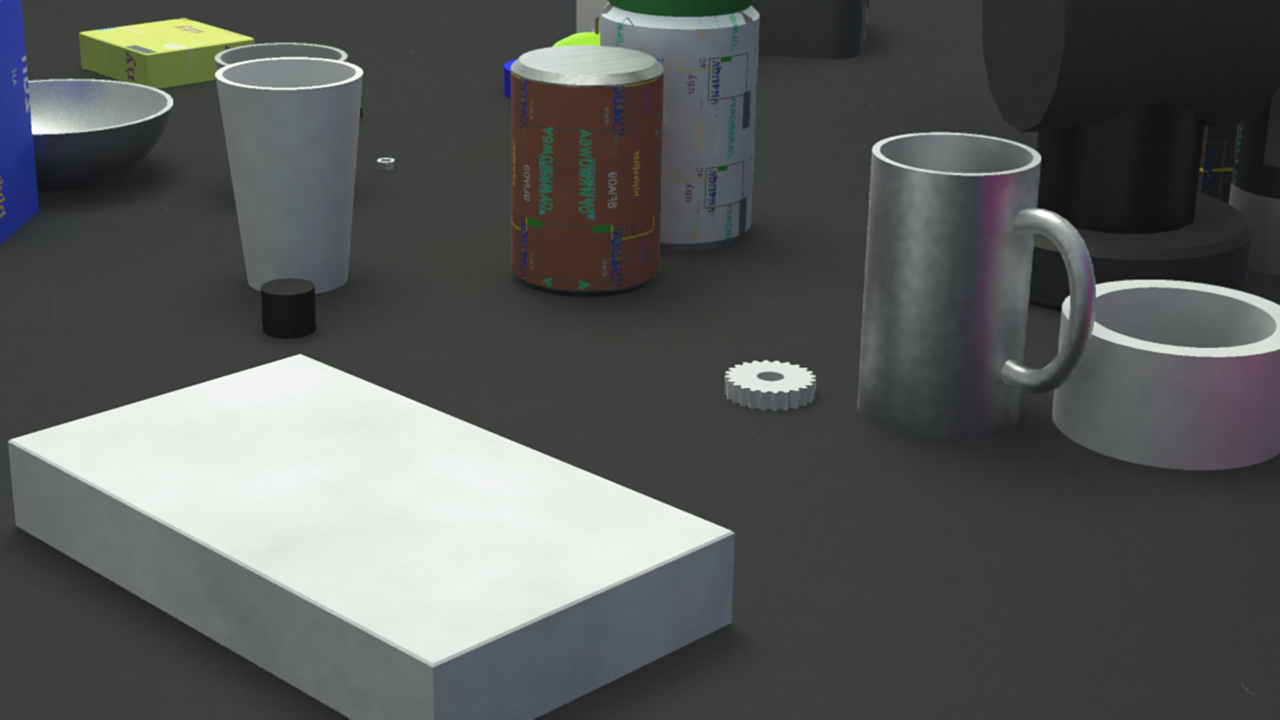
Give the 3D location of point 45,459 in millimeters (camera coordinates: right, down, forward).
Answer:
(-209, 35, 735)

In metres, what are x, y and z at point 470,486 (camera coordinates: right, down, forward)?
(-0.058, 0.043, 0.719)

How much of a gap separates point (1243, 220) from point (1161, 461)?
0.252 meters

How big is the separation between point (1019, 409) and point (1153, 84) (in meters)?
0.192

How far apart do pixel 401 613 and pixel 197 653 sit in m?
0.087

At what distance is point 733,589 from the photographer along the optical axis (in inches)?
28.58

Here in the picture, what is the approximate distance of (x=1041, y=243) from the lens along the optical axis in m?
1.006

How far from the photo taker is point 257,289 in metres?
1.020

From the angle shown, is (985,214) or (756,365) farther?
(756,365)

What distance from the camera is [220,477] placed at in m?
0.722

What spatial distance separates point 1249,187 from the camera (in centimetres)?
107.0

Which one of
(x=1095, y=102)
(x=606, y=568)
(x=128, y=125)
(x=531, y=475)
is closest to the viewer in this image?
(x=606, y=568)

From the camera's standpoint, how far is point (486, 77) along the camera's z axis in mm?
1466

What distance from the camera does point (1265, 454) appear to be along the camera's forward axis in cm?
84.1

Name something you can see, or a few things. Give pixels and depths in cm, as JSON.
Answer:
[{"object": "cap", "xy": [288, 308], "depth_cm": 95.1}]

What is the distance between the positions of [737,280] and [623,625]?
412 mm

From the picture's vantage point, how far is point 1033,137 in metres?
1.334

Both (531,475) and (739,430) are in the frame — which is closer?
(531,475)
